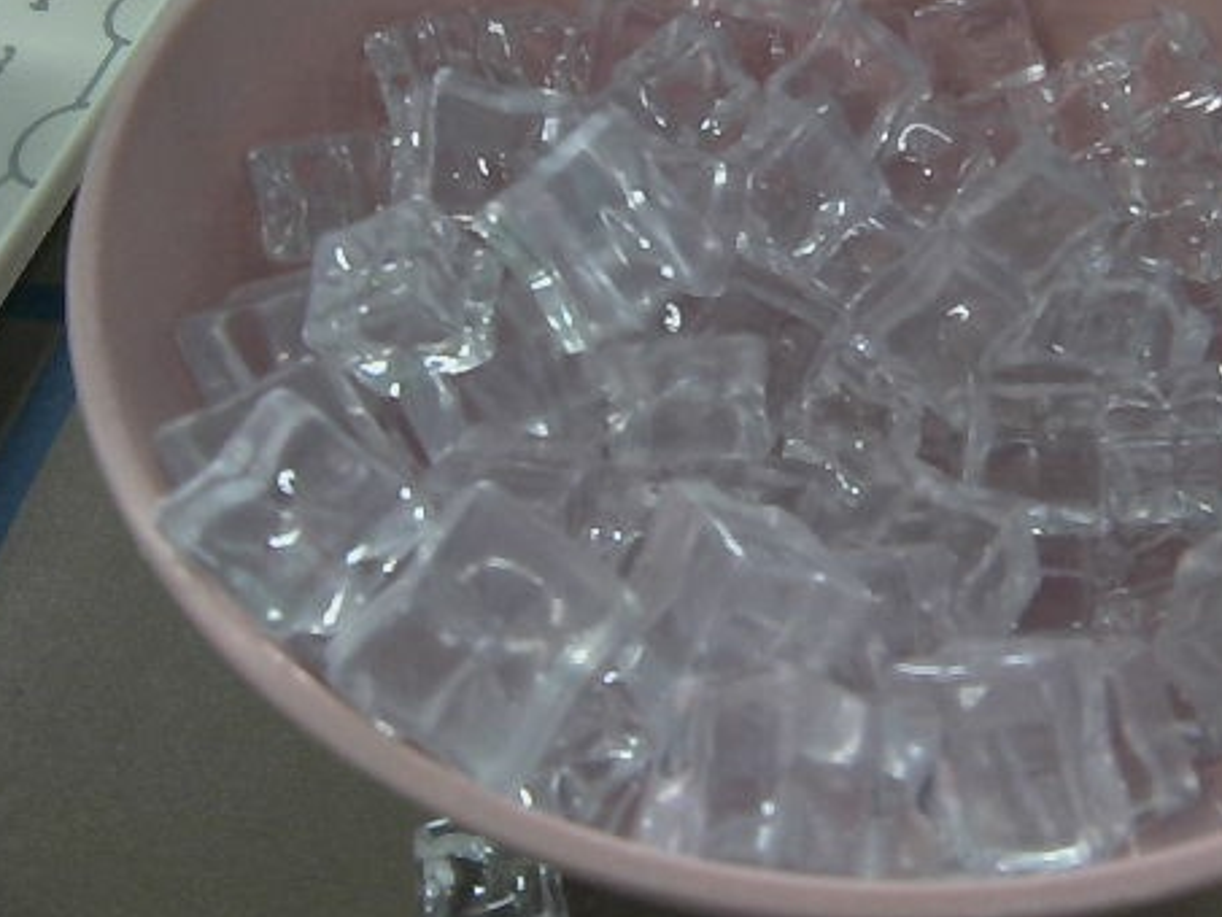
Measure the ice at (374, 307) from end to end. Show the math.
Real span ≈ 2.7 cm
Edges: (305, 332), (493, 265)
Span in the image = √((493 − 305)² + (332 − 265)²) = 200 px
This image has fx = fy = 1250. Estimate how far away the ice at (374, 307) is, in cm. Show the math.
Depth = focal length × real span ÷ span in the image = 1250 × 2.7 ÷ 200 = 16.9 cm
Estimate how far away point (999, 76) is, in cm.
24.2
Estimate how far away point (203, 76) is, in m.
0.179
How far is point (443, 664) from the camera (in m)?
0.128
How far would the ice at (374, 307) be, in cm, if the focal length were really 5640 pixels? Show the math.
Depth = focal length × real span ÷ span in the image = 5640 × 2.7 ÷ 200 = 76.1 cm
